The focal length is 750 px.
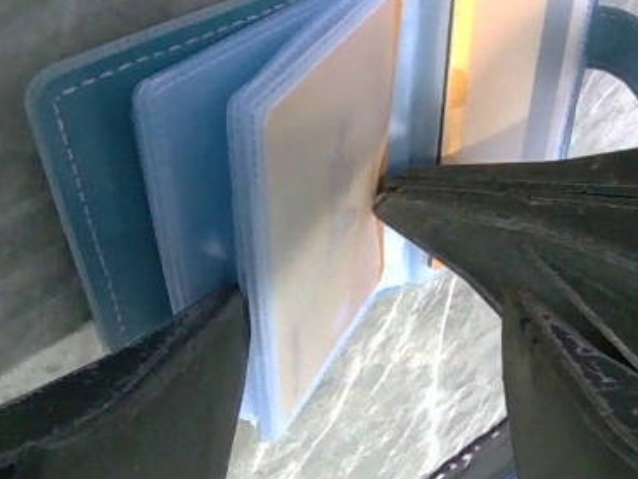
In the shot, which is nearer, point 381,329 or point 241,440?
point 241,440

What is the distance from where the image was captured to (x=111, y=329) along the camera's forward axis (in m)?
0.146

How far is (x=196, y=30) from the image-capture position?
0.123 m

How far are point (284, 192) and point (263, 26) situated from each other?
0.096 feet

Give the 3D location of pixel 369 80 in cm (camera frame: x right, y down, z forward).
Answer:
(1.1, -3.2, 15.1)

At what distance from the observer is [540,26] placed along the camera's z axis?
0.182 meters

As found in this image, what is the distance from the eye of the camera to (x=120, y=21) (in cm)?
12.2

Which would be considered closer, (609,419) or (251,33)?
(609,419)

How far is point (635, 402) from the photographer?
8.4cm

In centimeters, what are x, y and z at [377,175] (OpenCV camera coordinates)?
(1.4, -1.5, 17.6)

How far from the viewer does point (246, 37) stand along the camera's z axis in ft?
0.407

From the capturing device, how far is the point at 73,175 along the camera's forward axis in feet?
0.396

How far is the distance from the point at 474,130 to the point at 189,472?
0.112 m

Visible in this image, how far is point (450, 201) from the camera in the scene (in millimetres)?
166

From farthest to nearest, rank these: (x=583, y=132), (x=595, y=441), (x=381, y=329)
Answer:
1. (x=583, y=132)
2. (x=381, y=329)
3. (x=595, y=441)

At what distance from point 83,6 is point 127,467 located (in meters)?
0.070

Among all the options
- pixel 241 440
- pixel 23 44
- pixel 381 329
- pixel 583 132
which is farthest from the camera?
pixel 583 132

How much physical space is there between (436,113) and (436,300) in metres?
0.090

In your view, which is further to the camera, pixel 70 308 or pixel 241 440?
pixel 241 440

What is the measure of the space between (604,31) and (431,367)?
13.1 cm

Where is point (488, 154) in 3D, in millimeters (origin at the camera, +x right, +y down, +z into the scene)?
(45, -23, 194)

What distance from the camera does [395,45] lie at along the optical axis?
156 millimetres
